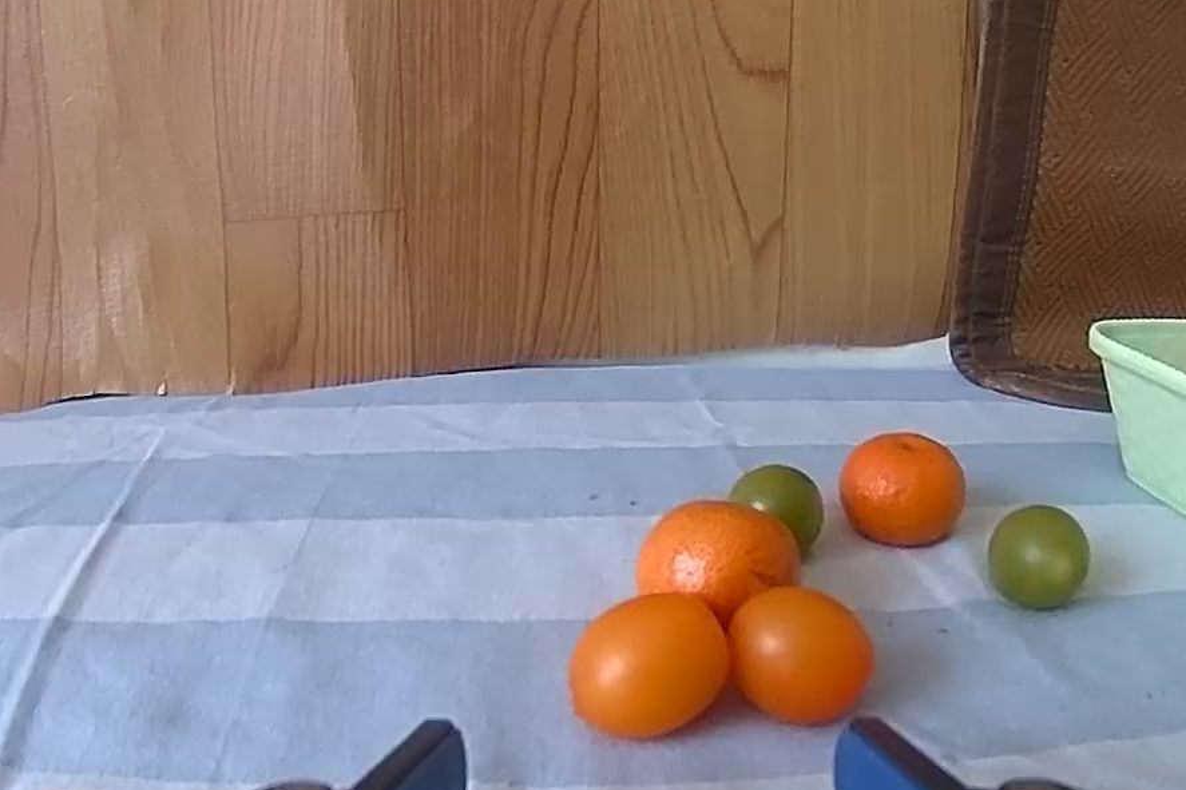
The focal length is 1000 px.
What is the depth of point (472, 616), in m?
0.253
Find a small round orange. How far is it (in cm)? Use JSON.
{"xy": [904, 485], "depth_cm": 28.5}
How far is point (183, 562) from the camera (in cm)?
27.2
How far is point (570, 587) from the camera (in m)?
0.269
